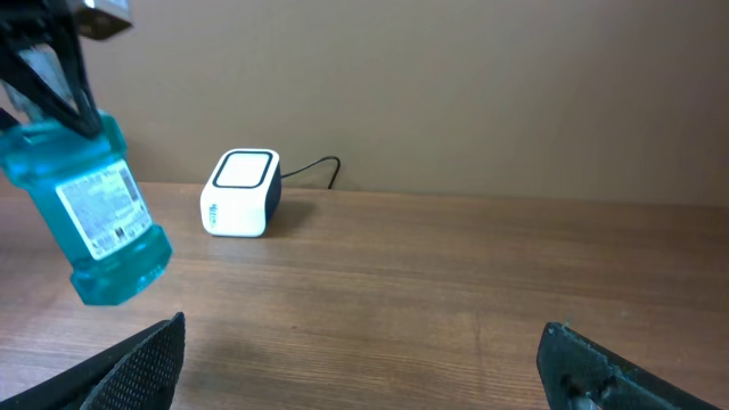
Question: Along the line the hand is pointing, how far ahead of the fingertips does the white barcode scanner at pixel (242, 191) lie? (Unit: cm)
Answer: 37.4

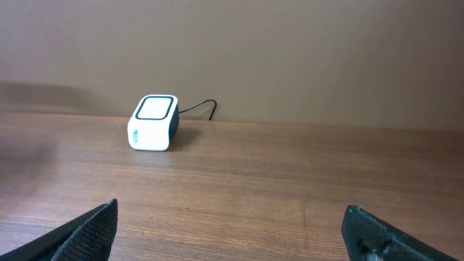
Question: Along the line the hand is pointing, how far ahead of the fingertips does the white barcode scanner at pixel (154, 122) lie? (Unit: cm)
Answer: 37.4

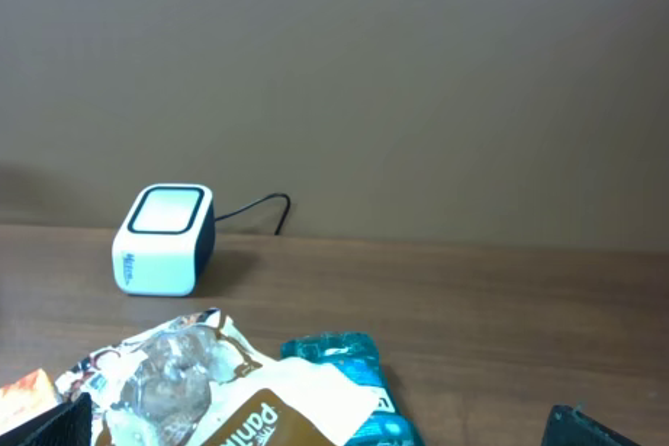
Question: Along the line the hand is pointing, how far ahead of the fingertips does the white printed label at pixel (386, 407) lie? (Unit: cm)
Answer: 16.4

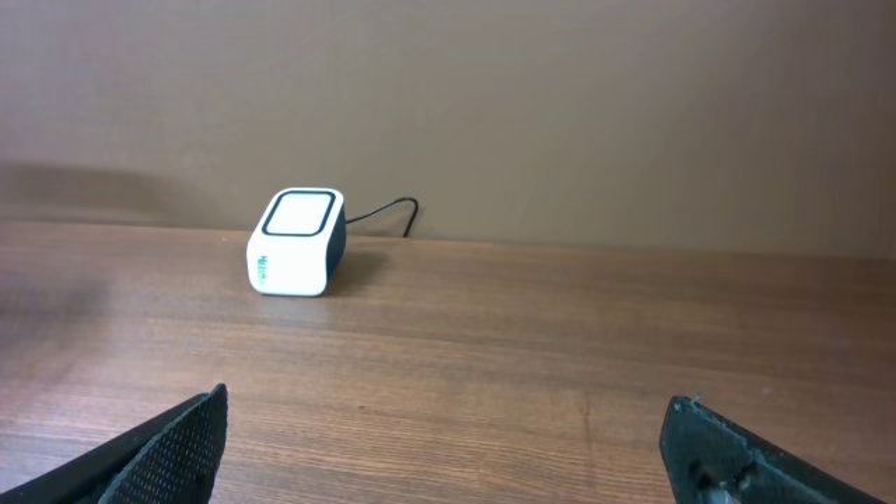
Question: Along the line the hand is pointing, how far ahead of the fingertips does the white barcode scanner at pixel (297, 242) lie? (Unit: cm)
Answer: 37.2

